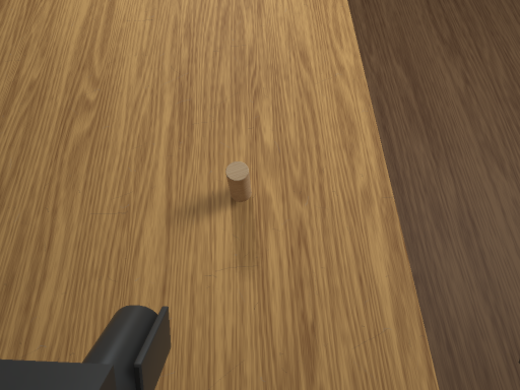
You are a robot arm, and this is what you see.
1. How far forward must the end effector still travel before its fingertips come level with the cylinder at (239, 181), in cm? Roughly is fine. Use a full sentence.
Looking down the gripper's axis, the fingertips are behind the cylinder at (239, 181) by 25 cm.
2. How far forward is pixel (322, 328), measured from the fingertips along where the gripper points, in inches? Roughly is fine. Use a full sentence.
For the fingertips to be even with pixel (322, 328), the arm must advance 7 in.
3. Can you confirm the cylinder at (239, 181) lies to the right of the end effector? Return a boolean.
false
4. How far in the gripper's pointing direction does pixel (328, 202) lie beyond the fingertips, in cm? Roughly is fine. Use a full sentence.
In the pointing direction, the distance still to close between the jaws and pixel (328, 202) is 27 cm.
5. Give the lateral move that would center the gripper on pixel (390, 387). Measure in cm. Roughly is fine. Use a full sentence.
For the fingers to line up with pixel (390, 387), the hand should shift 7 cm to the right.
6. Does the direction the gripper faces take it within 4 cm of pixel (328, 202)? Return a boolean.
false
